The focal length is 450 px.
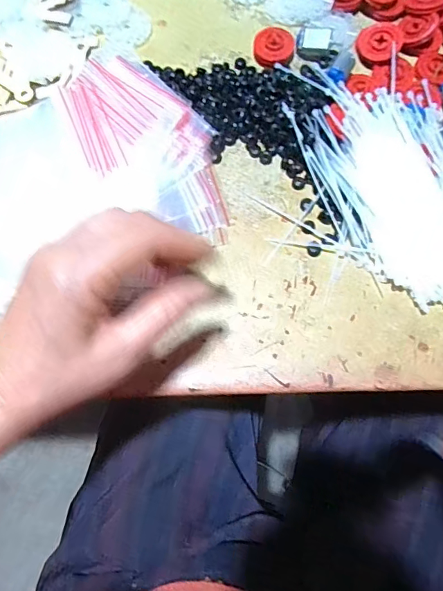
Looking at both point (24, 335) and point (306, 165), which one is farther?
point (306, 165)

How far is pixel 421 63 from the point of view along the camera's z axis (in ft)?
1.177

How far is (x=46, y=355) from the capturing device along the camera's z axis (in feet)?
0.669

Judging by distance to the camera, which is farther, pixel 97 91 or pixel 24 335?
pixel 97 91

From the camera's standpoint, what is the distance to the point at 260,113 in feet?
1.104

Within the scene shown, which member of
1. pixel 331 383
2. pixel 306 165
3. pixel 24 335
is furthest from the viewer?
pixel 306 165

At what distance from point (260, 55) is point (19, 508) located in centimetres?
97.3

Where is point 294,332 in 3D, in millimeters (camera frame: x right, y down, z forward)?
(50, 25, 306)

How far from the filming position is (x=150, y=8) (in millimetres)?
378

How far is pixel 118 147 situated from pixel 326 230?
0.164 metres

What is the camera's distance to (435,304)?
30.9cm

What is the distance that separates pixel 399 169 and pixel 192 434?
0.272 meters

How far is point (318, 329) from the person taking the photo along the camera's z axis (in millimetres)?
306

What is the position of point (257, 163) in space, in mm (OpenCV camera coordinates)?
(28, -101, 343)

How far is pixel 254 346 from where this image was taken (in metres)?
0.303

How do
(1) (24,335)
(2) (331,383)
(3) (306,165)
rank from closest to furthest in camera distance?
(1) (24,335)
(2) (331,383)
(3) (306,165)

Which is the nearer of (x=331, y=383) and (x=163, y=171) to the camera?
(x=331, y=383)

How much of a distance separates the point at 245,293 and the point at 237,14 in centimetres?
24.7

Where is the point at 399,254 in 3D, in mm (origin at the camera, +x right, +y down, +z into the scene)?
(124, -29, 312)

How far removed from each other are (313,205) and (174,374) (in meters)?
0.159

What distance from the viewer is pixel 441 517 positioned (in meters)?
0.437

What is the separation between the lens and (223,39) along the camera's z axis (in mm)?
374

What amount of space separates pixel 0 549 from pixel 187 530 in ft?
2.508
